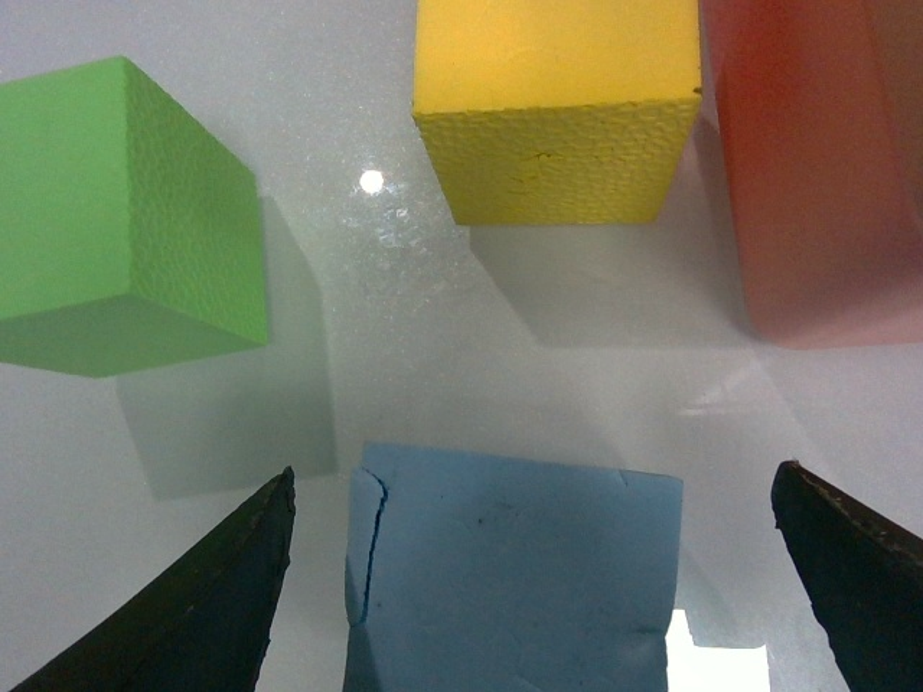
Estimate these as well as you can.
Q1. For the fingers to point straight at the blue block seen at column 508, row 567, how much horizontal and vertical travel is needed? I need it in mm. Answer in JSON. Use signs: + is left and up.
A1. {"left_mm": 0, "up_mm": -13}

